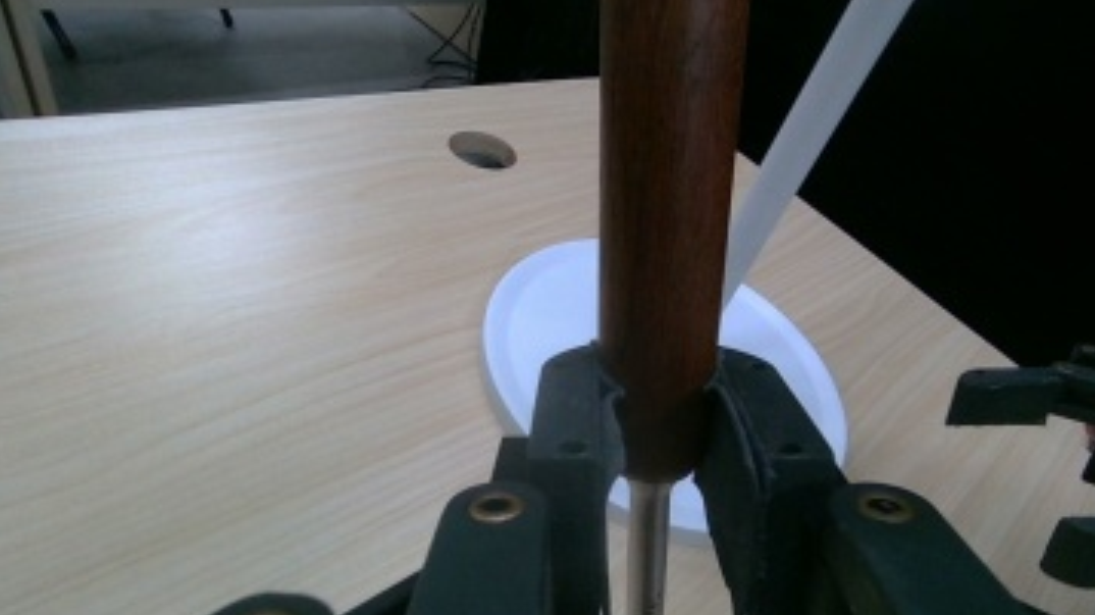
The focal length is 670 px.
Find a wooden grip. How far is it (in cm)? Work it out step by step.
Pixel: (674, 224)
Endpoints: (601, 238), (726, 238)
Apparent span = 726 - 601 = 125 px
Actual span ≈ 1.7 cm
Depth = focal length × actual span / apparent span = 670 × 1.7 / 125 = 9.1 cm
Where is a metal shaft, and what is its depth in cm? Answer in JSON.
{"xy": [646, 604], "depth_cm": 11.5}
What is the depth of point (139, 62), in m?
1.48
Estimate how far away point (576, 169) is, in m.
0.49
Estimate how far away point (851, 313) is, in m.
0.47
